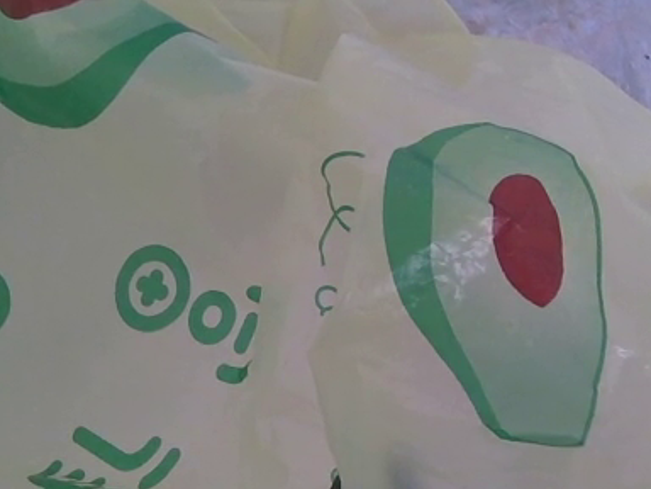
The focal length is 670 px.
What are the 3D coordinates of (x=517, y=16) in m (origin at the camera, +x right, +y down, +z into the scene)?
(0.092, -0.108, 0.314)

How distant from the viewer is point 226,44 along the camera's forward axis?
0.261m

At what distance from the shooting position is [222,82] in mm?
240

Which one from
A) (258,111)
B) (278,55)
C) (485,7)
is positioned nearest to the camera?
(258,111)

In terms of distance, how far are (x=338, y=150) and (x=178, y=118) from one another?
0.186 ft

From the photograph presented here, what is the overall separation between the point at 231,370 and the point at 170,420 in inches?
1.01

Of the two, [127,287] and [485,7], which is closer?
[127,287]

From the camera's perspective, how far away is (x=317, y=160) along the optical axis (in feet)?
0.774

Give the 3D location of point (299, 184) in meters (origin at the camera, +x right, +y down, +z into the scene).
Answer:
(-0.009, -0.021, 0.237)

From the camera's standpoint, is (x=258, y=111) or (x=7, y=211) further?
(x=258, y=111)

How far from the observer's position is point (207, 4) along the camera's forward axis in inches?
10.37

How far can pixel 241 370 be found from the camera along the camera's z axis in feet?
0.759

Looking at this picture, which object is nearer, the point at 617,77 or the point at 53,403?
the point at 53,403

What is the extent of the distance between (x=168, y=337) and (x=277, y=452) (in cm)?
5.4

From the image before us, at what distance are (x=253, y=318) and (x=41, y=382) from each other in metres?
0.071

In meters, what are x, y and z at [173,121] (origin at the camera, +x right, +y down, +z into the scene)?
(-0.052, -0.042, 0.236)

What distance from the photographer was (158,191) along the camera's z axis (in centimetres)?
23.4

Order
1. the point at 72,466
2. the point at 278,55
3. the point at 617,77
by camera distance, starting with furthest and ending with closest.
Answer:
the point at 617,77, the point at 278,55, the point at 72,466

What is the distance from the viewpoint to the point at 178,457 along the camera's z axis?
0.220m

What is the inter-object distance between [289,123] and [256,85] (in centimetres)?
1.8

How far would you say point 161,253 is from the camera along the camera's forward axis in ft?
0.760

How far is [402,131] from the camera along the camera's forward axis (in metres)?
0.237

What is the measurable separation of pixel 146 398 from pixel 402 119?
131 millimetres
